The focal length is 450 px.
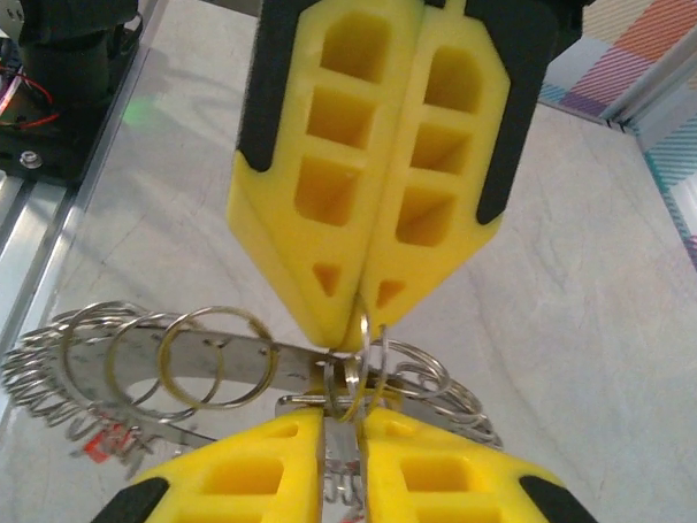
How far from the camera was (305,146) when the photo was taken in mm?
74

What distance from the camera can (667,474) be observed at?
1.360 feet

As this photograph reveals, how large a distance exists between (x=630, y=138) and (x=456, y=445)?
0.810 m

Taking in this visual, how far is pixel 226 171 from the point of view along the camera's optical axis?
0.407 metres

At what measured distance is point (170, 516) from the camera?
55 millimetres

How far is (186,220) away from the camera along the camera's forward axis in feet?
1.208

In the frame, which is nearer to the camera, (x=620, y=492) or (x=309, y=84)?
(x=309, y=84)

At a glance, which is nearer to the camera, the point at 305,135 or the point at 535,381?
the point at 305,135

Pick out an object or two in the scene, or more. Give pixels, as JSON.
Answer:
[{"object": "flat silver band", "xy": [238, 354]}, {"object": "red tag", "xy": [102, 444]}]

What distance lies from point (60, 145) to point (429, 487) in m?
0.392

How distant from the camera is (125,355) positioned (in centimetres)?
10.0

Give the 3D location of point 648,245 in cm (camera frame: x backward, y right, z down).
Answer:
(-58.8, 38.6, -2.1)

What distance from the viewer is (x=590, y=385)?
1.425 ft

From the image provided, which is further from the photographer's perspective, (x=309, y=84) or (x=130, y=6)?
(x=130, y=6)

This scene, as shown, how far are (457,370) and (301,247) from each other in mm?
342

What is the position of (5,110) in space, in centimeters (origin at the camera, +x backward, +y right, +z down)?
(-34.8, -27.3, -12.0)

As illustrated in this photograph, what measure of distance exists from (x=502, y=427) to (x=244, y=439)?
0.353 m

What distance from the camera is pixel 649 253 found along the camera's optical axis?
0.579m
